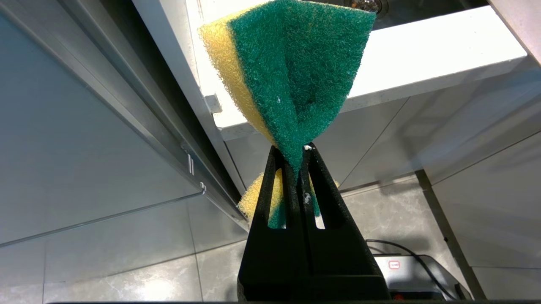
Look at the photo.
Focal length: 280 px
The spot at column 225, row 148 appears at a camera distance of 42.3 cm.
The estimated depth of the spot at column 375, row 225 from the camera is 108.3 cm.
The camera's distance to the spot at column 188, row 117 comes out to 35.5 cm.
